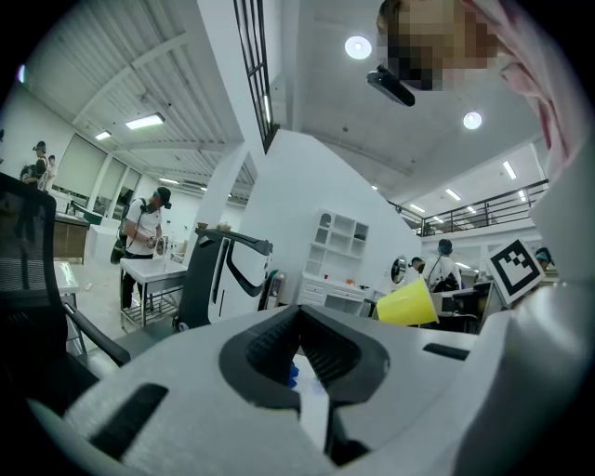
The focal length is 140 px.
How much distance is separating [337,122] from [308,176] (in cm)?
365.7

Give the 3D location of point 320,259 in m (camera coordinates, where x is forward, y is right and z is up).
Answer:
(2.298, 0.386, -0.389)

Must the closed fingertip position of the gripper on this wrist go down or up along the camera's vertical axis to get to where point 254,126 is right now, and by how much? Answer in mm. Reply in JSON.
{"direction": "up", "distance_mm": 1753}

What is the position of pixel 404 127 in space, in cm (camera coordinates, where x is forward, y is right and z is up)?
(334.5, 368.8, 373.3)

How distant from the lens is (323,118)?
4226 millimetres

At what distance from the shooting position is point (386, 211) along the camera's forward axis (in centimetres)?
266.3

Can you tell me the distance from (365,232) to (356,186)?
1.007m

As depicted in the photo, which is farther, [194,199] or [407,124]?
[194,199]

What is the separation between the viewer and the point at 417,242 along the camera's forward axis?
8.755 feet

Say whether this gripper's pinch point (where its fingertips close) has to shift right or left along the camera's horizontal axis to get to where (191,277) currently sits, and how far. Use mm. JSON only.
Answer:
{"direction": "left", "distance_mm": 914}

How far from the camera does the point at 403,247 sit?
102.56 inches

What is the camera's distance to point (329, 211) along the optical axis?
2.359m

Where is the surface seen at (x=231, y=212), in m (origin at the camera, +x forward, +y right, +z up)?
(4.711, -2.328, 0.867)

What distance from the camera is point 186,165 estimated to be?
3100 millimetres

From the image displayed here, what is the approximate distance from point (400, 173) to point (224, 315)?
7.891 m

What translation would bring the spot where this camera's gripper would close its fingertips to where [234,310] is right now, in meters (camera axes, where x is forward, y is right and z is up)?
(0.895, -0.514, -0.552)

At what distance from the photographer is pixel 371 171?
611.6 centimetres

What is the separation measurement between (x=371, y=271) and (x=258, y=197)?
2563 mm

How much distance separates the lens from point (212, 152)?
209.6 centimetres

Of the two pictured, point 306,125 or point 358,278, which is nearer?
point 358,278

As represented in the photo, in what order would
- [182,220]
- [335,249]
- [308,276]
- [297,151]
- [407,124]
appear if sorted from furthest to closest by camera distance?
[182,220] → [407,124] → [297,151] → [335,249] → [308,276]

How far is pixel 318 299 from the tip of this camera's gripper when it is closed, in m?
1.921

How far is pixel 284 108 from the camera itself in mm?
3385

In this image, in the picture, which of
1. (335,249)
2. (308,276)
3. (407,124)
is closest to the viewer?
(308,276)

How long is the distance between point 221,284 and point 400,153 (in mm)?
7065

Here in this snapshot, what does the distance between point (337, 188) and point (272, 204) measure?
51.66 inches

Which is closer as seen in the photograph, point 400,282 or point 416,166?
point 400,282
